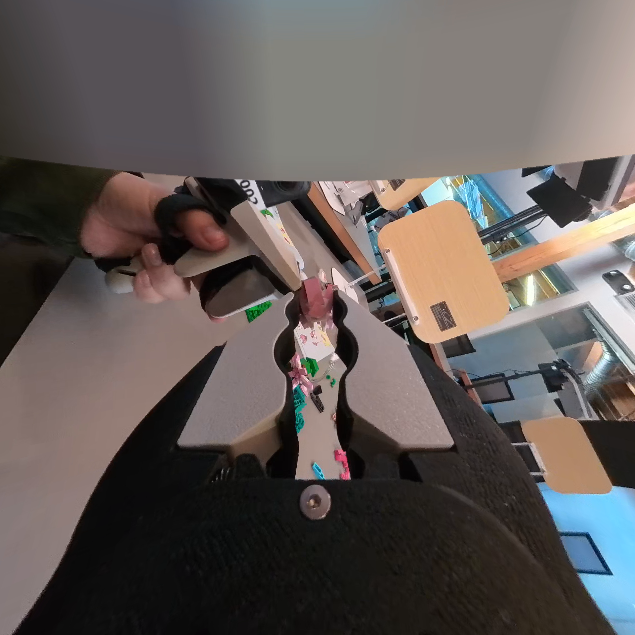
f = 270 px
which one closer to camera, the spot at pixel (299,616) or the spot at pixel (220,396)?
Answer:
the spot at pixel (299,616)
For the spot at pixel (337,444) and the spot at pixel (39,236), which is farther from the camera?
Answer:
the spot at pixel (337,444)
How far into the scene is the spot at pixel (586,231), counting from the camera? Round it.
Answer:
about 247 centimetres
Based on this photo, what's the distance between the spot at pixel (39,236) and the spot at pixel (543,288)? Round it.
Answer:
about 504 centimetres
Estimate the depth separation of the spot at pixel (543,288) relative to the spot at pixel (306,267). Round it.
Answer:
about 321 centimetres
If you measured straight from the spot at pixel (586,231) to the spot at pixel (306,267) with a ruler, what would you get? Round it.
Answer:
about 320 centimetres
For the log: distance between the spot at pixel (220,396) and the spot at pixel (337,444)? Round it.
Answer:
about 43 centimetres
